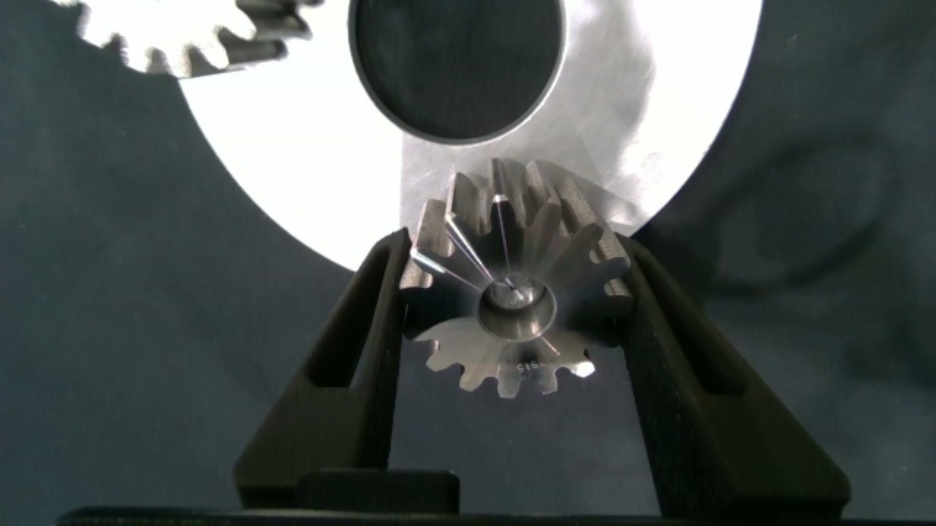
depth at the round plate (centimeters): 13
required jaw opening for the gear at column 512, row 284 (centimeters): 5
